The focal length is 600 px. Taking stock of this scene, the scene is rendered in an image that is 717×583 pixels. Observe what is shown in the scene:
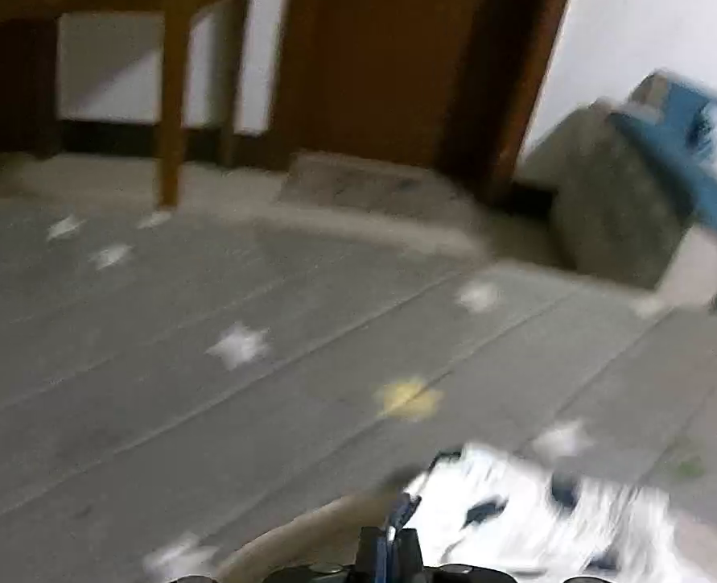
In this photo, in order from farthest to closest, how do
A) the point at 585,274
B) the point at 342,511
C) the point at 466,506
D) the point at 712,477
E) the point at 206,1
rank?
the point at 585,274 → the point at 206,1 → the point at 712,477 → the point at 342,511 → the point at 466,506

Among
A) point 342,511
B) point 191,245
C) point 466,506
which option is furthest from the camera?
point 191,245

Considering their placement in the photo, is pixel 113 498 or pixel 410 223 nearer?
pixel 113 498

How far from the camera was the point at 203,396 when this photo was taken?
0.245 metres

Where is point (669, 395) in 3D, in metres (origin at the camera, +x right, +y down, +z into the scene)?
(0.177, 0.054, 0.306)

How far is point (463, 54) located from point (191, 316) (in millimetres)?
2046

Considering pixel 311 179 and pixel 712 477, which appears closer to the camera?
pixel 712 477

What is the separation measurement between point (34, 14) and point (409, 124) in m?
1.450

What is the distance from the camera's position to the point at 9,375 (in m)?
0.234

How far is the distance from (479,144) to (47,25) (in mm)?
1669

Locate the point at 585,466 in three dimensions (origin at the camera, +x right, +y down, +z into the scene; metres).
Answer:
(0.103, 0.077, 0.250)

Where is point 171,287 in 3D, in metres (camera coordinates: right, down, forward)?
(-0.098, -0.004, 0.307)

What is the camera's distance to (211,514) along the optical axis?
0.197 m

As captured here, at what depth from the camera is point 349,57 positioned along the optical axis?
6.858 feet

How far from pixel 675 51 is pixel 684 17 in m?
0.136

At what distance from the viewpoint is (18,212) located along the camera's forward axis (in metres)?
0.351

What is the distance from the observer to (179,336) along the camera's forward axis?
0.274m

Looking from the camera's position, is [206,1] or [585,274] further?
[585,274]

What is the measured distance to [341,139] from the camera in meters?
2.267

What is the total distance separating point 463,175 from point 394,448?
2.199m

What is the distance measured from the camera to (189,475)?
21.0 centimetres

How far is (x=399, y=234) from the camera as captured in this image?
188.4cm

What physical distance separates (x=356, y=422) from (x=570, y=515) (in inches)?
4.08
